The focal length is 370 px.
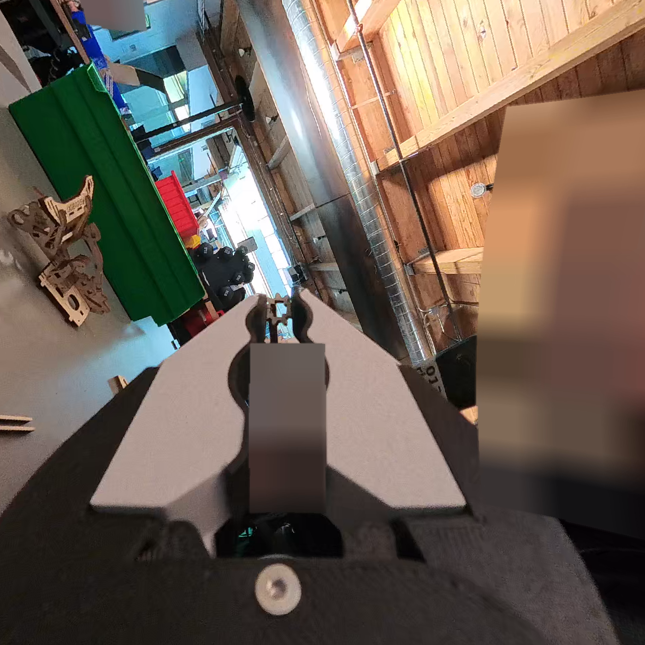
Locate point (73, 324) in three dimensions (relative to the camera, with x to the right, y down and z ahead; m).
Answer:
(-0.201, 0.001, 0.274)

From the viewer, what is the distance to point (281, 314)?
14.3 cm

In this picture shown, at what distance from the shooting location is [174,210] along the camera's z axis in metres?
1.681

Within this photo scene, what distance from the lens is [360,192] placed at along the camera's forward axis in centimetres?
409.6

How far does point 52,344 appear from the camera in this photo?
0.748ft

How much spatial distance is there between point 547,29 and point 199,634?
358.5cm

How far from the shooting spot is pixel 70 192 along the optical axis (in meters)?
0.398

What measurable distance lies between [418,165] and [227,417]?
184.60 inches

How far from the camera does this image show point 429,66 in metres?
3.649

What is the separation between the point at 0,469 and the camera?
137 mm

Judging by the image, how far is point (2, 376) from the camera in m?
0.163

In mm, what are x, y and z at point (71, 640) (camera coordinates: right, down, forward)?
(-31, 38, 40)

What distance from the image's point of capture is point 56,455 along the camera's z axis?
6.5 centimetres

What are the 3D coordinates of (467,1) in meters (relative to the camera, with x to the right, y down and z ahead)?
(1.060, -2.447, 3.058)
